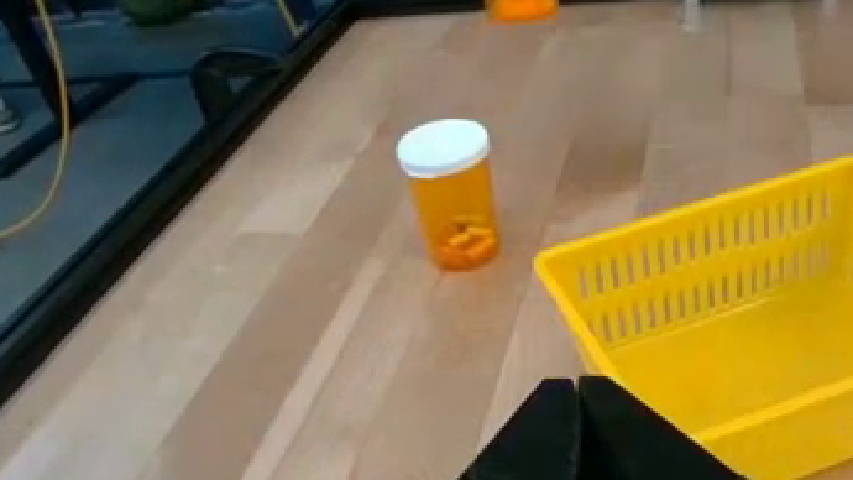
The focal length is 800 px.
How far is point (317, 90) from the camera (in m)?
0.63
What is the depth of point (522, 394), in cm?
33.2
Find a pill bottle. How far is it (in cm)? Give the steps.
Location: (441, 152)
Edges: (440, 119), (455, 267)
Size in the image = √((455 - 440)² + (267 - 119)²) = 149 px
Actual size ≈ 7.4 cm
Depth = focal length × actual size / size in the image = 800 × 7.4 / 149 = 39.7 cm
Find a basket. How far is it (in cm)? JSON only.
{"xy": [809, 315], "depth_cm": 34.2}
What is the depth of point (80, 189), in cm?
264.5
